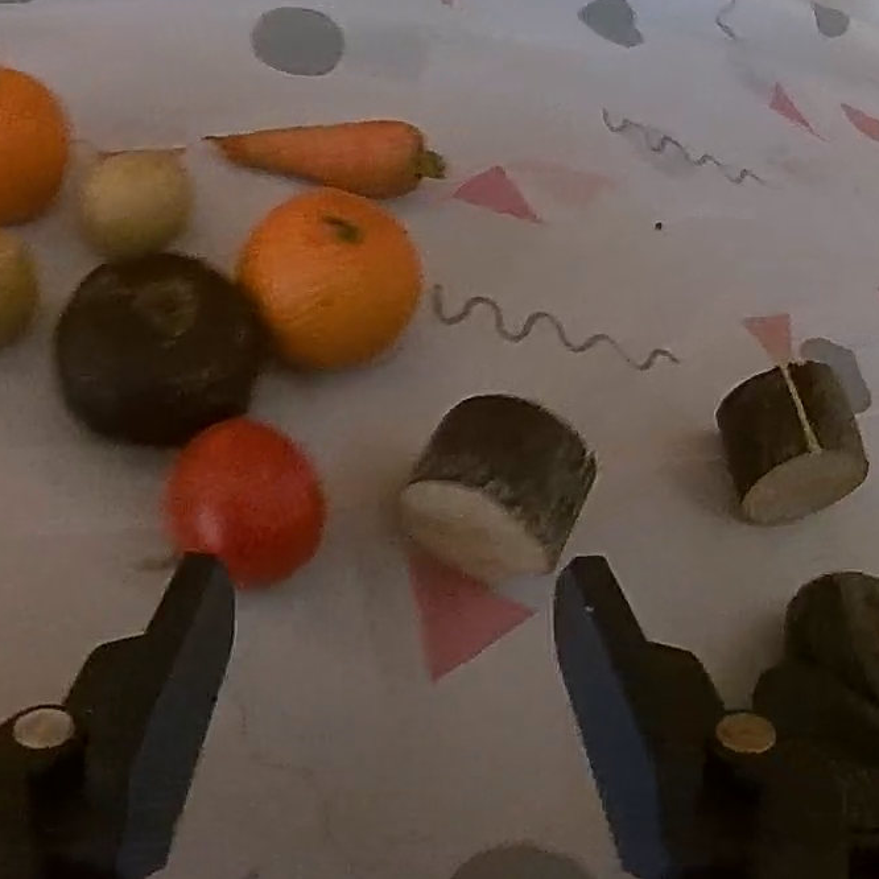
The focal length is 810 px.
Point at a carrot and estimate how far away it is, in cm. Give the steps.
Position in the image: (379, 161)
Opposite edges: (228, 159), (440, 159)
Apparent size = 440 - 228 = 212 px
True size ≈ 5.7 cm
Depth = focal length * true size / apparent size = 810 * 5.7 / 212 = 21.8 cm
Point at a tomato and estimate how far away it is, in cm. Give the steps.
Position in the image: (247, 495)
Opposite edges: (177, 459), (318, 544)
Apparent size = sqrt((318 - 177)^2 + (544 - 459)^2) = 165 px
True size ≈ 2.9 cm
Depth = focal length * true size / apparent size = 810 * 2.9 / 165 = 14.2 cm
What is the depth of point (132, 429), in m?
0.149
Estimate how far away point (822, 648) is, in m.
0.143
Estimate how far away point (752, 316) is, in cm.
23.1
